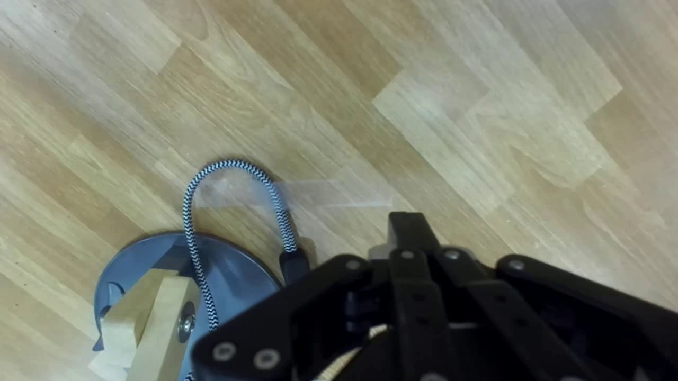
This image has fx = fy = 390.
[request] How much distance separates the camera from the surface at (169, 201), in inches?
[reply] 10.2
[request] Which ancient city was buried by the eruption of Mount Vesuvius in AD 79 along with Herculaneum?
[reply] Pompeii was buried by that eruption.
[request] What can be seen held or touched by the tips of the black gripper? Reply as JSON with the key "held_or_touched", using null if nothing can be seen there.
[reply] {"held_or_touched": null}
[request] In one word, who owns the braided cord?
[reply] Unknown
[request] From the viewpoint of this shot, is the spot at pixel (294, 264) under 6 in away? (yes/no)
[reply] no
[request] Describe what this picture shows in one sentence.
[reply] A black gripper is seen from above over a wood-patterned floor, beside a round blue-grey object with pale wooden pieces on it and a looped black-and-white braided cord.
